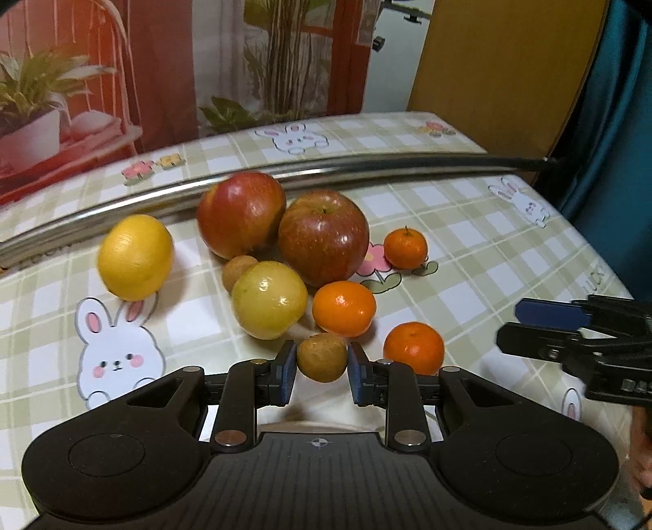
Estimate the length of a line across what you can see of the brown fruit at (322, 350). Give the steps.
Actual size ~ 2.4 cm
Opposite edges: (322, 333), (322, 382)
Size in pixels = 382 - 333 = 49 px
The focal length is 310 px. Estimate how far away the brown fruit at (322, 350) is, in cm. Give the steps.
Depth = focal length * actual size / size in pixels = 310 * 2.4 / 49 = 15.2 cm
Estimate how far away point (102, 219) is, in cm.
21.8
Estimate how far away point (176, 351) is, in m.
0.179
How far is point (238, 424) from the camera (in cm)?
6.7
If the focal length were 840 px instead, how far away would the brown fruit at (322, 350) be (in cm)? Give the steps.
Depth = focal length * actual size / size in pixels = 840 * 2.4 / 49 = 41.1 cm
